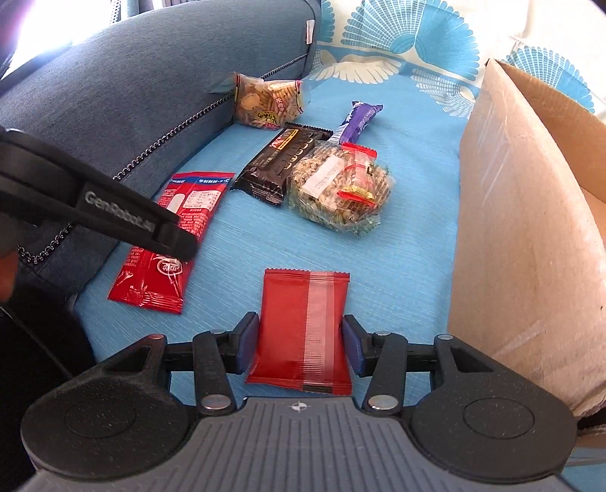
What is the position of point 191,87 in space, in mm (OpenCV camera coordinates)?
(-113, -173, 242)

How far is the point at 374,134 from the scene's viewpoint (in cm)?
29.8

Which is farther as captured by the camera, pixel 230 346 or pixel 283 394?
pixel 283 394

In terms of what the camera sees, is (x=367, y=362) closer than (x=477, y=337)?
Yes

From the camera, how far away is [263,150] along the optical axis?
0.255 metres

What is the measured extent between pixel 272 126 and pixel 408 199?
176 millimetres

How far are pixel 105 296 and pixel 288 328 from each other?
0.480 feet

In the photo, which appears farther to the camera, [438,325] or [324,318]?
[438,325]

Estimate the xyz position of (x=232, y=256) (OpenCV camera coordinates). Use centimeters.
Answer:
(-4.9, 0.2, 20.0)

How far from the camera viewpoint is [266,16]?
30.1 centimetres

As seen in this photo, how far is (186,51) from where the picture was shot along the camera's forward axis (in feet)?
0.702

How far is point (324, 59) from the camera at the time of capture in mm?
466

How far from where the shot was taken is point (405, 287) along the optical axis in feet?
0.609

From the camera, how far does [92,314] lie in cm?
16.6

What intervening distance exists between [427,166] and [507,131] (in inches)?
5.36

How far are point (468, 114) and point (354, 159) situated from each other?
1.020 ft

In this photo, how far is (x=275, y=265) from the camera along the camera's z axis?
0.640ft

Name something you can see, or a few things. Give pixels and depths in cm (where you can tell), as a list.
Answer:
- purple bar (358, 117): 27.7 cm
- blue sofa cushion (133, 95): 18.2 cm
- open cardboard box (530, 212): 9.2 cm
- small red packet (303, 329): 13.9 cm
- blue patterned cloth (409, 265): 19.7 cm
- clear nut bag (337, 189)
